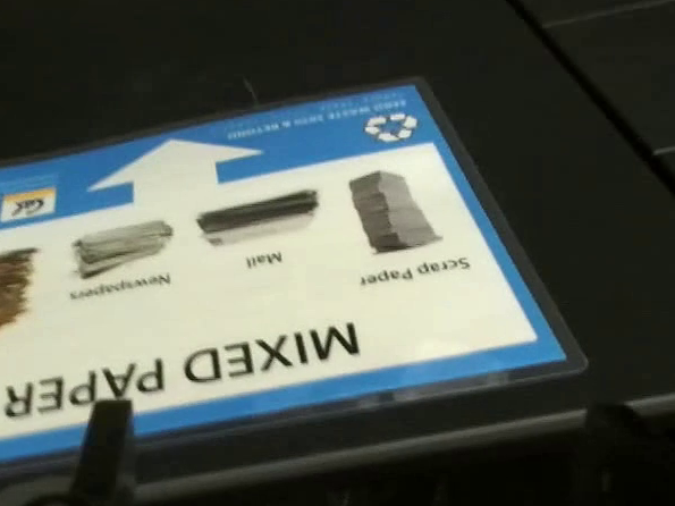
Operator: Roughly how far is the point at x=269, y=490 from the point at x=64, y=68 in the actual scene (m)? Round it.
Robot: around 0.38 m
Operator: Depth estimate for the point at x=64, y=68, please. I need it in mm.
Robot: around 567 mm
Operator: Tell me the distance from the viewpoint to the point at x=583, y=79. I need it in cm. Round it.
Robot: around 49 cm
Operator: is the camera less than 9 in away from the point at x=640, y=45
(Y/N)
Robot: N
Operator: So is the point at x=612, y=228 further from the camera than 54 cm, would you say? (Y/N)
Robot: N
